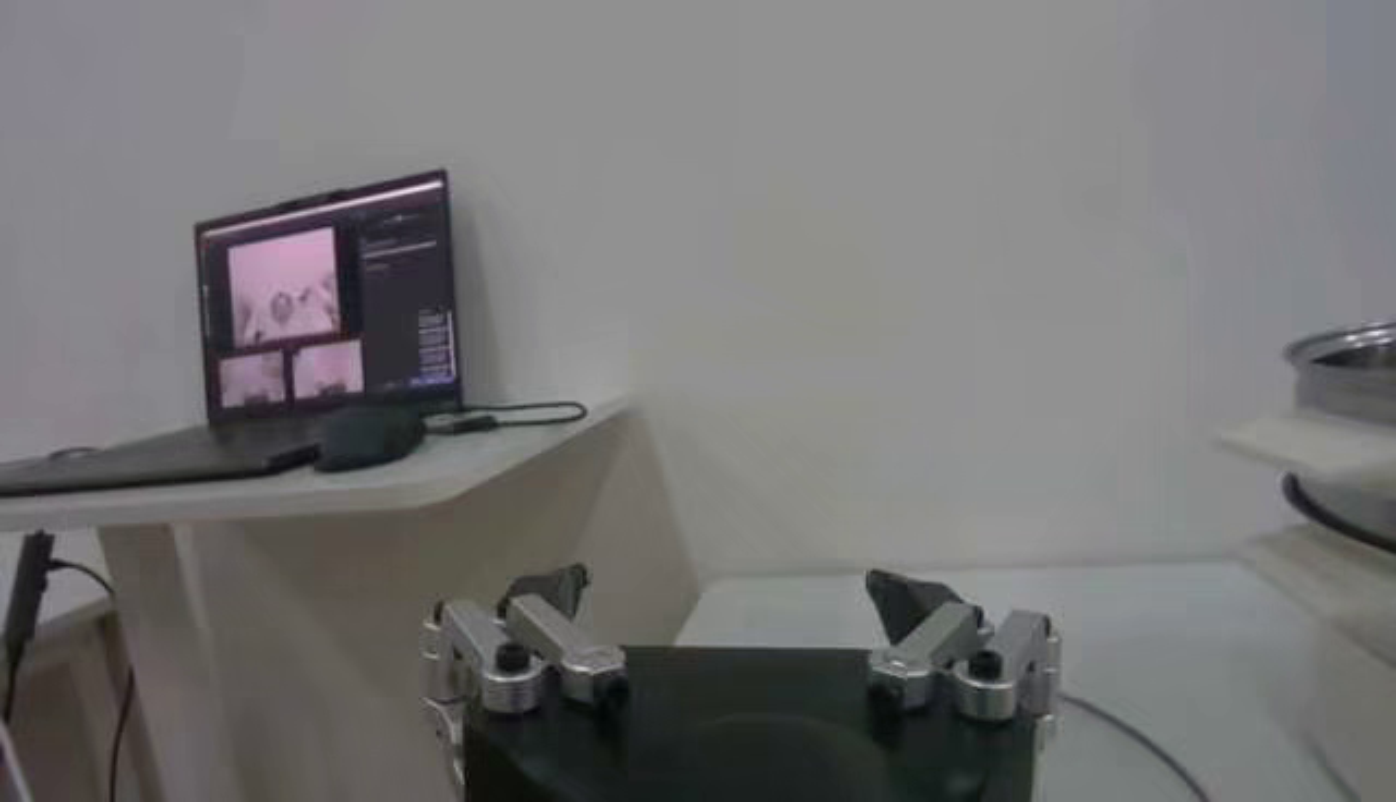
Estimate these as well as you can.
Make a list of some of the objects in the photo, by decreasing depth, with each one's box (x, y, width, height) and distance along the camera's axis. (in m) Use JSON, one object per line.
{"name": "black laptop", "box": [0, 172, 460, 325], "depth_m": 0.796}
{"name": "black cable", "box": [425, 401, 164, 35], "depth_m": 0.617}
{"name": "black computer mouse", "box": [314, 405, 111, 68], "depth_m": 0.494}
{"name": "white shelf", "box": [0, 399, 626, 133], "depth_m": 0.473}
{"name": "black cable", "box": [1280, 473, 116, 81], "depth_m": 0.362}
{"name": "white shelf", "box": [1217, 410, 179, 85], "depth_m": 0.300}

